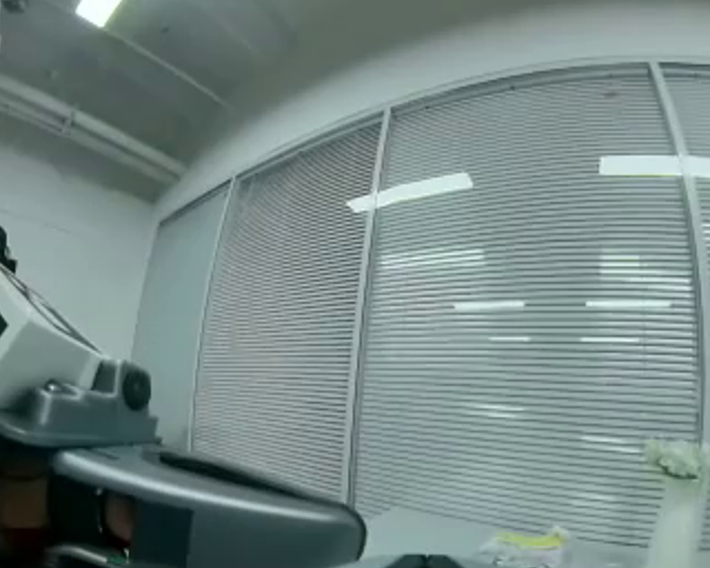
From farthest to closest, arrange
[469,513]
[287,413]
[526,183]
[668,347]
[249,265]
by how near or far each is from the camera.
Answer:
[249,265] > [287,413] > [526,183] > [469,513] > [668,347]

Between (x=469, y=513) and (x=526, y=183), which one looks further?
(x=526, y=183)

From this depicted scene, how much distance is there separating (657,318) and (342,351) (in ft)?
3.432

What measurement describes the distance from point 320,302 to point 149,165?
7.194 feet

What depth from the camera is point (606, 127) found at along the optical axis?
38.73 inches

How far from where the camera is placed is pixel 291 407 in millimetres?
1297

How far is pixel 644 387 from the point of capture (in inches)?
25.58

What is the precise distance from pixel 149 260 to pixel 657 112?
10.457ft

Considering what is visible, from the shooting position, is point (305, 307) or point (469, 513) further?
point (305, 307)

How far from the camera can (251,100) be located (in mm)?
2473

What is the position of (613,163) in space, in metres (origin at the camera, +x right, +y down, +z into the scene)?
(0.809, -0.458, 0.927)

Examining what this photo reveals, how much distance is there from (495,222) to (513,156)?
0.933ft

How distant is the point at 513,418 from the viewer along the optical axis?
0.825 meters

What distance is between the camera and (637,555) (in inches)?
17.11

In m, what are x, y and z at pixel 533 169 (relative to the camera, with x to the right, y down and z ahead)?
(0.589, -0.426, 1.080)

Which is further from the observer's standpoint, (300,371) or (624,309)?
(300,371)

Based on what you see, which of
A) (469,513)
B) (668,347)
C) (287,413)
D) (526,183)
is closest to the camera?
(668,347)

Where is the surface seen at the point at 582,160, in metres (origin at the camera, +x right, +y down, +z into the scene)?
(0.728, -0.463, 0.992)

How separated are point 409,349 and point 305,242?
0.735 meters

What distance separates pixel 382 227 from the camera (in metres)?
1.354

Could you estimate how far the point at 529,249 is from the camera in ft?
3.236

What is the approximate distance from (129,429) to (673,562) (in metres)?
0.769

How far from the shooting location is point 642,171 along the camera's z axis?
2.823ft
